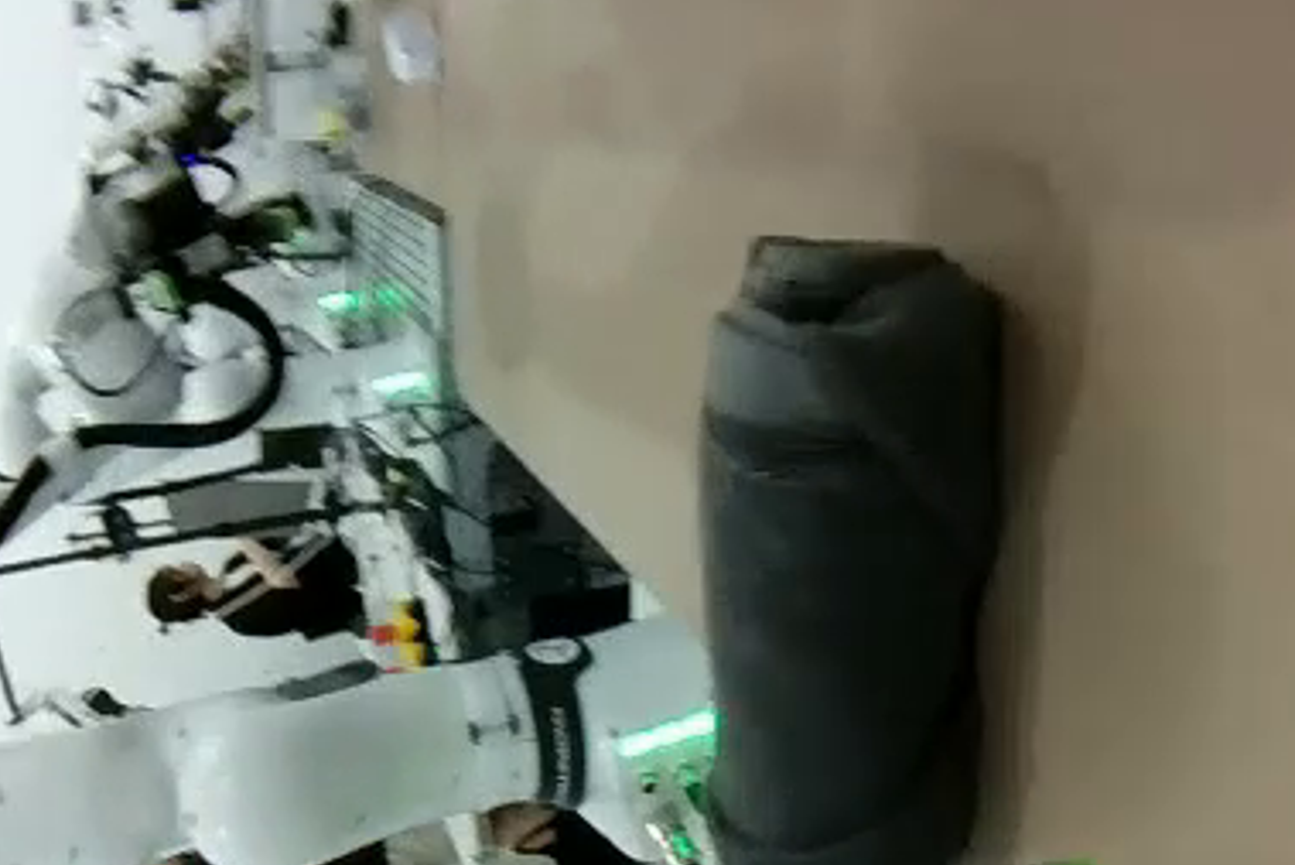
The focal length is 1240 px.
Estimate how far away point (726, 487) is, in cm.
32.1
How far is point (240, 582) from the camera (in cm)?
370.0
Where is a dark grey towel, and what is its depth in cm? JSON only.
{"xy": [849, 401], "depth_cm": 29.2}
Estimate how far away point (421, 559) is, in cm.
204.6
